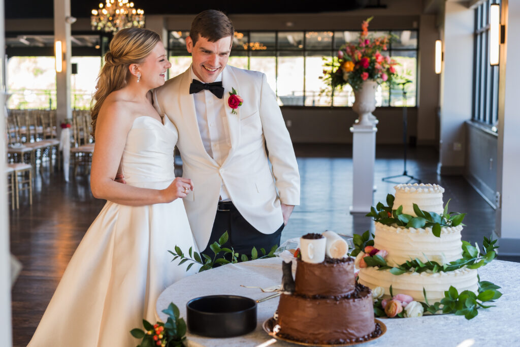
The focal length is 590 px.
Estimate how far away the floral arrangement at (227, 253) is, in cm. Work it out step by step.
Opposite edges: (177, 265), (276, 244)
Physical size ≈ 35.9 cm
Apparent size = √((276 - 177)² + (265 - 244)²) = 101 px
Depth = focal length · physical size / apparent size = 590 · 35.9 / 101 = 209.7 cm
